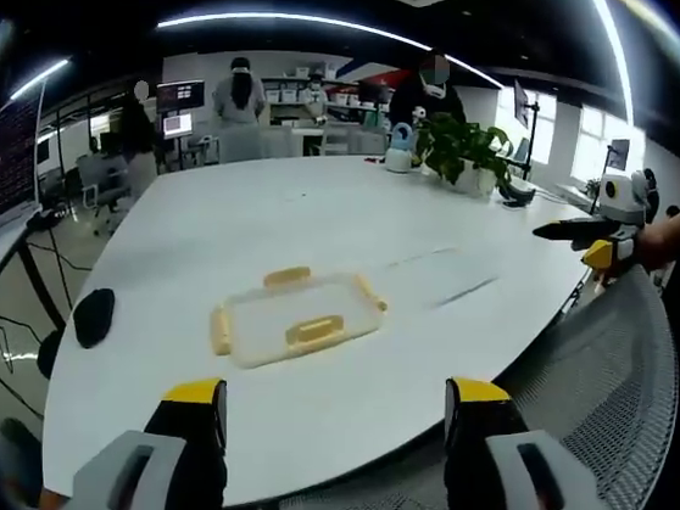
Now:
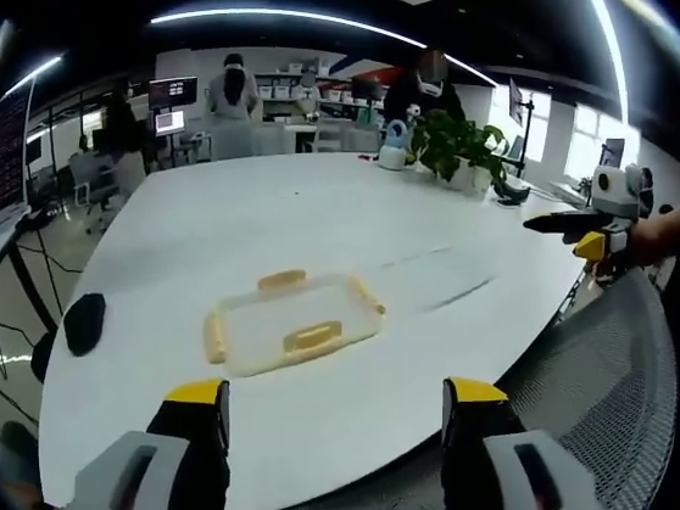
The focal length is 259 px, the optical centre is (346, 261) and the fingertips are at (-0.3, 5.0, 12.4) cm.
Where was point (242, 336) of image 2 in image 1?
[247, 330]
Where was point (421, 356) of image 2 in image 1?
[422, 352]
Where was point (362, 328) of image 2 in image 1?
[363, 323]
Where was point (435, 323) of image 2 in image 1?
[438, 320]
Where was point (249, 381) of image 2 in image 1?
[252, 373]
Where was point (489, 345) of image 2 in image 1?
[489, 342]
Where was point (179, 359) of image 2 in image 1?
[185, 352]
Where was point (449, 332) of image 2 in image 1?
[450, 329]
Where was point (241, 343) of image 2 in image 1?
[246, 337]
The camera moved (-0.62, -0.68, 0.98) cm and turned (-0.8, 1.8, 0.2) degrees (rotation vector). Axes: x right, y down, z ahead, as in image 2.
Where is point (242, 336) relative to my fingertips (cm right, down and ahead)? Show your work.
In image 1: (247, 330)
Lens distortion: small
Without the rotation = (247, 330) rotated by (0.8, -1.8, -0.2) degrees = (238, 327)
Shift in y = 327 - 336 = -9 px, too small to triangulate
Depth ≈ 25.4 cm
Right of the camera ≈ -11.3 cm
Down from the camera ≈ 8.1 cm
From the fingertips = (right, down, depth) - fingertips = (-11.3, 8.1, 25.4) - (-0.3, 5.0, 12.4) = (-11.0, 3.1, 13.0) cm
Between the fingers? no
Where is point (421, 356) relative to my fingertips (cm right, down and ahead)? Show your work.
In image 1: (422, 352)
Lens distortion: small
Without the rotation = (422, 352) rotated by (0.8, -1.8, -0.2) degrees = (413, 347)
Shift in y = 347 - 356 = -9 px, too small to triangulate
Depth ≈ 25.7 cm
Right of the camera ≈ 8.0 cm
Down from the camera ≈ 10.1 cm
From the fingertips = (right, down, depth) - fingertips = (8.0, 10.1, 25.7) - (-0.3, 5.0, 12.4) = (8.3, 5.1, 13.3) cm
Between the fingers? no
